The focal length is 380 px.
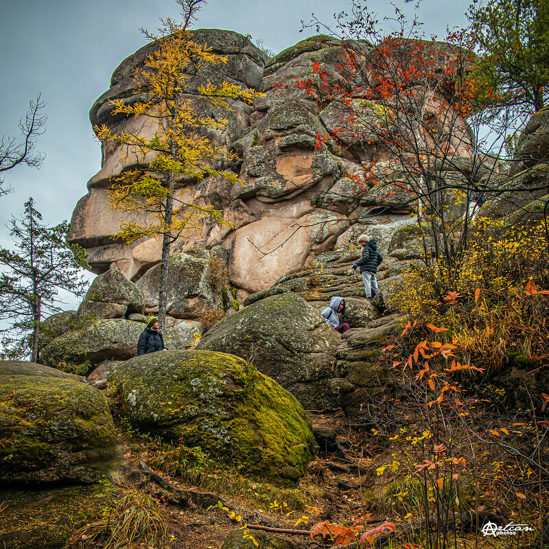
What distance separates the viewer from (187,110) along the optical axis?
14.6 metres

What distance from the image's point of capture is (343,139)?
1955 centimetres

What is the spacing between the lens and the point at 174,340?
1638cm

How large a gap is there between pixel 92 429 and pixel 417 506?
11.1 feet

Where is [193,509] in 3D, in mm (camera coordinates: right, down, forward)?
(-797, 2303, 3771)

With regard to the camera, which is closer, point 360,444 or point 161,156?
point 360,444

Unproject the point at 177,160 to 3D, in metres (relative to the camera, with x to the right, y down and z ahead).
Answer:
(-3.82, -4.49, 15.12)

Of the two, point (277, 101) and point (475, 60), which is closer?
point (475, 60)

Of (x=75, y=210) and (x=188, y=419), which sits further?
(x=75, y=210)

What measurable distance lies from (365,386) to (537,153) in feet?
26.3

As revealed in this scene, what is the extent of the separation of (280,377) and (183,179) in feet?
62.8

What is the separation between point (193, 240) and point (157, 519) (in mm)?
19753

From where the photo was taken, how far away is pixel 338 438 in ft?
19.6

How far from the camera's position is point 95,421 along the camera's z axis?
3.97 metres

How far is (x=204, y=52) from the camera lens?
1469 centimetres

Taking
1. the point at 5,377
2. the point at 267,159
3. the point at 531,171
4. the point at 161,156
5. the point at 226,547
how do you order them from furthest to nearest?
the point at 267,159
the point at 161,156
the point at 531,171
the point at 5,377
the point at 226,547

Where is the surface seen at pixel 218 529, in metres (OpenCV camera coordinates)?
(-0.52, 2.37, 3.58)

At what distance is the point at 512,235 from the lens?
588cm

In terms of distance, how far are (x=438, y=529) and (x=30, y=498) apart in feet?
10.6

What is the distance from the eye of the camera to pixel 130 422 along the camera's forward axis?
15.3ft

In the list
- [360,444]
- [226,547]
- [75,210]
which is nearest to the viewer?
[226,547]

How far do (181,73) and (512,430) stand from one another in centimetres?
1560

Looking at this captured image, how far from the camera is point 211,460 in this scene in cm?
436
